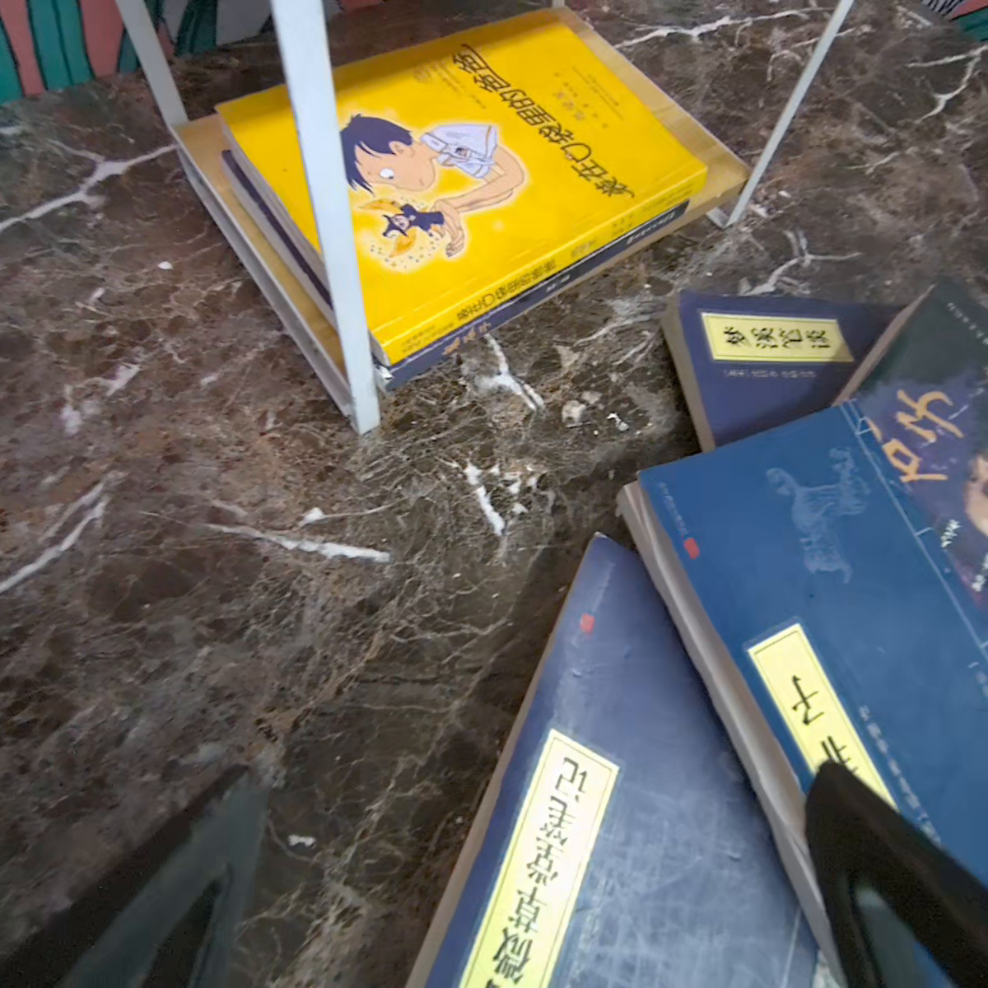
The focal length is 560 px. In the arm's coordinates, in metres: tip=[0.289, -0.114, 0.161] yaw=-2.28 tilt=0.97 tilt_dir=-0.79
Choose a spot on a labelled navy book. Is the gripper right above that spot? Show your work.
Labelled navy book: at (844, 650)
Where the gripper would land: (483, 799)
Offset right in the image ≈ 0.143 m
Offset up in the image ≈ 0.048 m
Image right, in the arm's axes = (cos(yaw), sin(yaw)) = (cos(-2.28), sin(-2.28)) = (-0.651, -0.759)
Image up, in the arm's axes = (-sin(yaw), cos(yaw)) = (0.759, -0.651)
Move = offset right · image right + offset up · image up = 0.143 · (-0.651, -0.759) + 0.048 · (0.759, -0.651) = (-0.057, -0.140) m
Target = tip + move = (0.289, -0.114) + (-0.057, -0.140) = (0.232, -0.254) m
Distance to move = √((-0.057)² + (-0.140)²) = 0.151 m
Lined up (within 0.02 m)? 0.151 ≥ 0.02, so no
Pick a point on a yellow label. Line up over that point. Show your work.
Yellow label: at (553, 835)
Where the gripper would land: (483, 799)
Offset right in the image ≈ 0.026 m
Offset up in the image ≈ -0.011 m
Image right, in the arm's axes = (cos(yaw), sin(yaw)) = (cos(-2.28), sin(-2.28)) = (-0.651, -0.759)
Image up, in the arm's axes = (-sin(yaw), cos(yaw)) = (0.759, -0.651)
Move = offset right · image right + offset up · image up = 0.026 · (-0.651, -0.759) + (-0.011) · (0.759, -0.651) = (-0.025, -0.013) m
Target = tip + move = (0.289, -0.114) + (-0.025, -0.013) = (0.264, -0.127) m
Distance to move = √((-0.025)² + (-0.013)²) = 0.028 m
Lined up before moving (within 0.02 m)? 0.028 ≥ 0.02, so no
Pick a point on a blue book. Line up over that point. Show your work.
Blue book: at (767, 355)
Where the gripper would land: (483, 799)
Offset right in the image ≈ 0.158 m
Offset up in the image ≈ 0.208 m
Image right, in the arm's axes = (cos(yaw), sin(yaw)) = (cos(-2.28), sin(-2.28)) = (-0.651, -0.759)
Image up, in the arm's axes = (-sin(yaw), cos(yaw)) = (0.759, -0.651)
Move = offset right · image right + offset up · image up = 0.158 · (-0.651, -0.759) + 0.208 · (0.759, -0.651) = (0.055, -0.255) m
Target = tip + move = (0.289, -0.114) + (0.055, -0.255) = (0.344, -0.369) m
Distance to move = √(0.055² + (-0.255)²) = 0.261 m
Lined up before moving (within 0.02 m)? 0.261 ≥ 0.02, so no
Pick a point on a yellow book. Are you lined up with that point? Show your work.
Yellow book: at (509, 159)
Where the gripper would land: (483, 799)
Offset right in the image ≈ 0.004 m
Offset up in the image ≈ 0.271 m
Image right, in the arm's axes = (cos(yaw), sin(yaw)) = (cos(-2.28), sin(-2.28)) = (-0.651, -0.759)
Image up, in the arm's axes = (-sin(yaw), cos(yaw)) = (0.759, -0.651)
Move = offset right · image right + offset up · image up = 0.004 · (-0.651, -0.759) + 0.271 · (0.759, -0.651) = (0.203, -0.179) m
Target = tip + move = (0.289, -0.114) + (0.203, -0.179) = (0.492, -0.293) m
Distance to move = √(0.203² + (-0.179)²) = 0.271 m
Lined up (within 0.02 m)? 0.271 ≥ 0.02, so no
